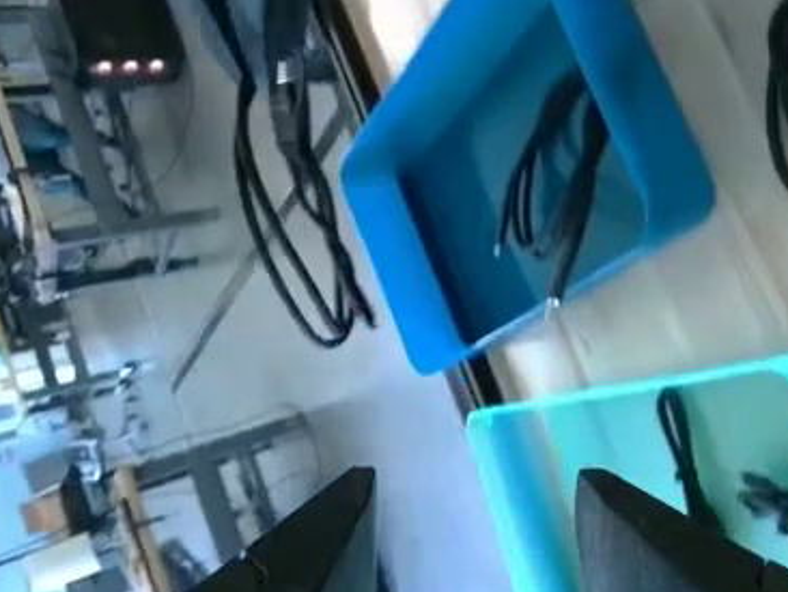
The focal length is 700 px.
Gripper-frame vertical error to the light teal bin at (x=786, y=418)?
0.084 m down

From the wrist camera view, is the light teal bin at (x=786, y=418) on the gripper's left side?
No

